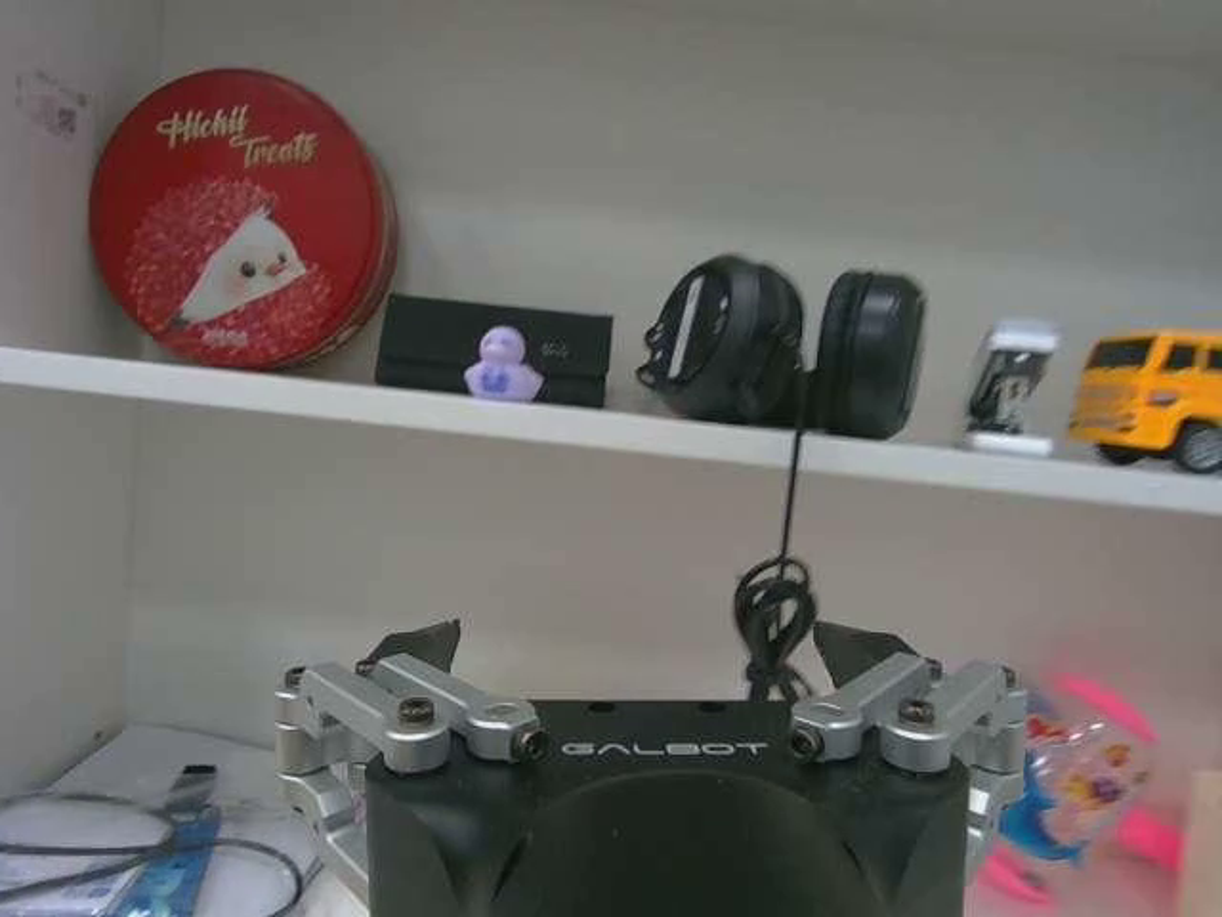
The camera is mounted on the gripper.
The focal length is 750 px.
Input: Distance of the red tin located at column 239, row 218 from the lens?
Options: 54.1 centimeters | 83.9 centimeters
Output: 54.1 centimeters
Input: Please work out how wide the red tin located at column 239, row 218 is.
Options: 12.9 centimeters | 22.2 centimeters | 4.4 centimeters | 7.6 centimeters
Output: 22.2 centimeters
